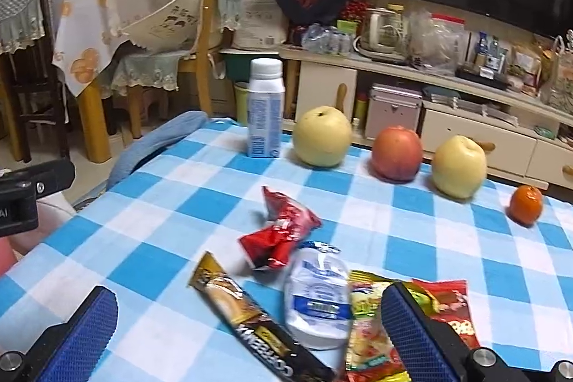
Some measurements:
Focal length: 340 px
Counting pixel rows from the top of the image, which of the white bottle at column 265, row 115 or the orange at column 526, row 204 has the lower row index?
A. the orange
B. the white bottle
B
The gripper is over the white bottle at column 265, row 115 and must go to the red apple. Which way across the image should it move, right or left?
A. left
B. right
B
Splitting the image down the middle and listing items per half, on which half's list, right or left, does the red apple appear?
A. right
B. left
A
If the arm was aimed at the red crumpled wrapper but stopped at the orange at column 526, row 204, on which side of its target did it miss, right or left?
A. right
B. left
A
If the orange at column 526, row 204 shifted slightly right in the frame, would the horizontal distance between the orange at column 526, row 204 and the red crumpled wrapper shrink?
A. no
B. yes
A
